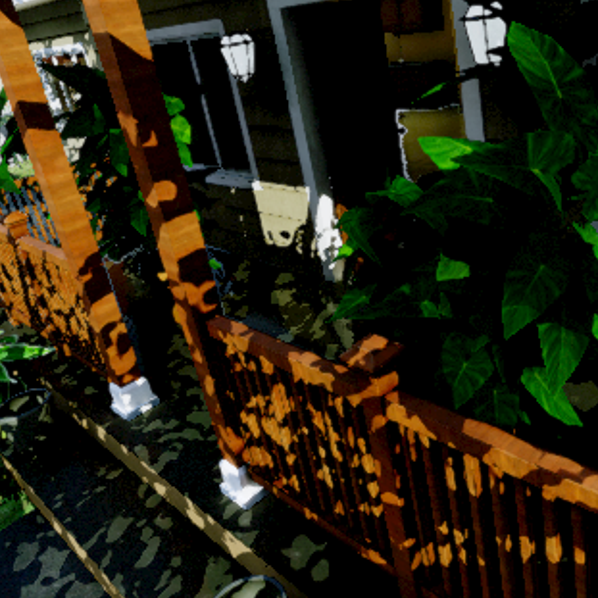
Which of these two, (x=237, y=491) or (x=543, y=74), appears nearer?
(x=543, y=74)

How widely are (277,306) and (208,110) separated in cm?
195

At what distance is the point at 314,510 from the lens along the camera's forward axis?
2.63 meters

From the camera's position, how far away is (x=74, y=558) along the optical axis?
12.0 feet

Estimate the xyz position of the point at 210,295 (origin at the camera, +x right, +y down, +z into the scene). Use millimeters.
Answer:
(-338, -28, 2669)

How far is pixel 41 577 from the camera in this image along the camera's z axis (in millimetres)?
3614

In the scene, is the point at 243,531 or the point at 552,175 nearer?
the point at 552,175

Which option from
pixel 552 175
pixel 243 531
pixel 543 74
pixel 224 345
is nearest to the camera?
pixel 552 175

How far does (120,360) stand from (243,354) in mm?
1483

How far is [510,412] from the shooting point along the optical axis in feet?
6.41

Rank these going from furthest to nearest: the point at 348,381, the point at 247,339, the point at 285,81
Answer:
the point at 285,81 > the point at 247,339 > the point at 348,381

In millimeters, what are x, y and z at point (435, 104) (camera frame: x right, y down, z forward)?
(2628, -3723, 11204)

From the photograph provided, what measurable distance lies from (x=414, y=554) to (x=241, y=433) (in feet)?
3.38

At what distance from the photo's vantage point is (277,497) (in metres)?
2.85

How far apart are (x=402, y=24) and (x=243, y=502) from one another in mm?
10522

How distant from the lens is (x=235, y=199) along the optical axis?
5724 mm

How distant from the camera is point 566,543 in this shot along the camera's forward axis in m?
2.36

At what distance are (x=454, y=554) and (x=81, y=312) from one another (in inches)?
105

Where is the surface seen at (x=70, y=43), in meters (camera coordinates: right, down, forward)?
(-3.21, -3.73, 9.32)

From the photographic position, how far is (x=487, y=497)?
2.67 m

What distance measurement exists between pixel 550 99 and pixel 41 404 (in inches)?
138

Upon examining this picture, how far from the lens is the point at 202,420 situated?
3740 millimetres

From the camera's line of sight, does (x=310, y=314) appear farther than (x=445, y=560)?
Yes
